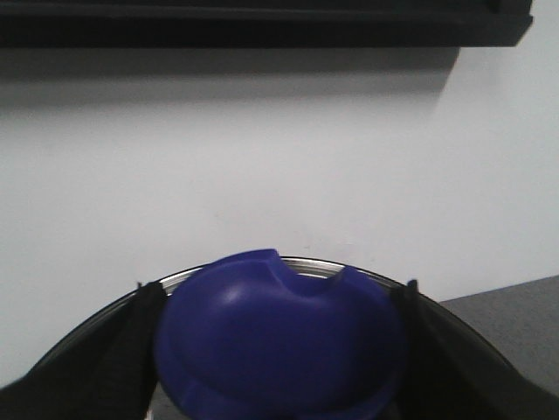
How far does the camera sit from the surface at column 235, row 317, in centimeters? Close to 10.4 centimetres.
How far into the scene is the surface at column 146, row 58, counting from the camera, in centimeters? Its depth is about 32.4 centimetres.
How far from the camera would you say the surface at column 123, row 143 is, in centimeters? 34.1 centimetres or so.
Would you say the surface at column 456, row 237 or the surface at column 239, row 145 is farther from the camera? The surface at column 456, row 237 is the farther one.
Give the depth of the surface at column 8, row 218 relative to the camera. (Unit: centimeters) It's about 33.2 centimetres away.
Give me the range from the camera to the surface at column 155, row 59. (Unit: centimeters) Depth: 32.7 centimetres.
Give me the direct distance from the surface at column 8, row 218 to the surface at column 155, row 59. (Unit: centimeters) I get 16.5 centimetres.
